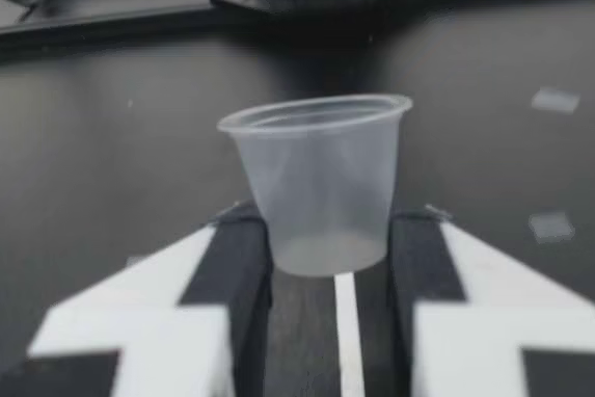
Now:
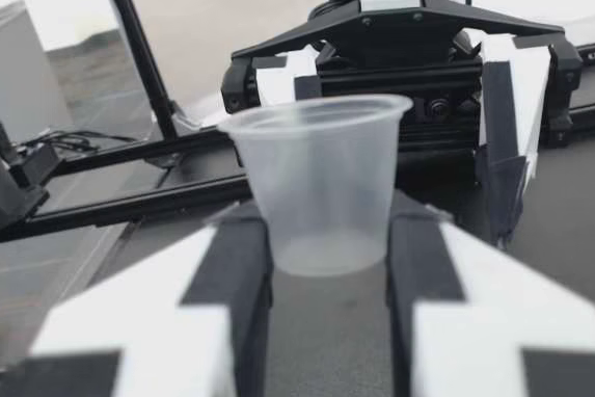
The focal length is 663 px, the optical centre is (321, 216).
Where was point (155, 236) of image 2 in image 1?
[12, 73]
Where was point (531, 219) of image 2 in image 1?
[424, 70]
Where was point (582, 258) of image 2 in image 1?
[473, 107]
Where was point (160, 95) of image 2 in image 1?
out of view
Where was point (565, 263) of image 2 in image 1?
[456, 111]
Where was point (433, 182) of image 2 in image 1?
[326, 31]
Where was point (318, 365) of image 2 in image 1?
[190, 202]
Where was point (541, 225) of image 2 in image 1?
[435, 75]
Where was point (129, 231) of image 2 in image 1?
out of view
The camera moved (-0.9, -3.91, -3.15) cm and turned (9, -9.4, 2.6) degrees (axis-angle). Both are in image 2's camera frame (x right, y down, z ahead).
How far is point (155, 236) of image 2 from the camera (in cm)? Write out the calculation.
Same point in image 1: (12, 73)
Lens distortion: small
Corrected for the turn = (12, 73) rotated by (-9, 9.4, -2.6) degrees = (137, 195)
Parallax in y = 195 - 236 = -41 px
Pixels from centre = 195 - 216 = -21 px
Depth = (focal length · move down - pixels from centre · move ahead) / parallax = (663 · (-3.91) - (-21) · (-3.15)) / (-41) = (-2592.33 - 66.15) / (-41) = -2658.48 / (-41) = 64.8 cm
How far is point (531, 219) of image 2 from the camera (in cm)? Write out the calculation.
Same point in image 1: (424, 70)
Lens distortion: small
Corrected for the turn = (424, 70) rotated by (-9, 9.4, -2.6) degrees = (531, 166)
Parallax in y = 166 - 219 = -53 px
Pixels from centre = 166 - 216 = -50 px
Depth = (focal length · move down - pixels from centre · move ahead) / parallax = (663 · (-3.91) - (-50) · (-3.15)) / (-53) = (-2592.33 - 157.5) / (-53) = -2749.83 / (-53) = 51.9 cm
